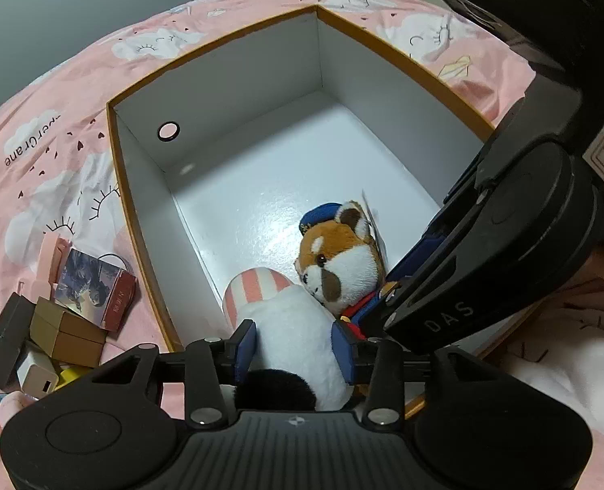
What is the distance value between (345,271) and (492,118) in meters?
0.200

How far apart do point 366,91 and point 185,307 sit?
24.7cm

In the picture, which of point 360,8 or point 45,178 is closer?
point 45,178

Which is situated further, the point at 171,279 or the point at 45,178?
the point at 45,178

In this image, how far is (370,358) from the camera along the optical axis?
0.345ft

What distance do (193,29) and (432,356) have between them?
2.876 feet

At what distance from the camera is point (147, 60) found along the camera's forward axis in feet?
1.637

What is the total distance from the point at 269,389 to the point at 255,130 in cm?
27.1

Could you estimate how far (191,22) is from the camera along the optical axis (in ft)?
2.132

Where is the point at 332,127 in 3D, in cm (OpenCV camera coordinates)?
(3.3, -12.7, 30.7)

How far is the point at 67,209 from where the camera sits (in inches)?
11.89

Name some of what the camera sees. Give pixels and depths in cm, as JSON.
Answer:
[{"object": "orange-rimmed white box", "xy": [141, 212], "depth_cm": 17.1}]

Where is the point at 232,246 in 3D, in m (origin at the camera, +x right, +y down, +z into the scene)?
(-0.061, 0.001, 0.262)

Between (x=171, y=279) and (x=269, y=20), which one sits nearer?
(x=171, y=279)

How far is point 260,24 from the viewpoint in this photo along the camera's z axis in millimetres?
221

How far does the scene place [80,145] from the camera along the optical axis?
321 mm

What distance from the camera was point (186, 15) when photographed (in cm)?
70.1

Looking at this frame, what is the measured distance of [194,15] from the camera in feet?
2.314
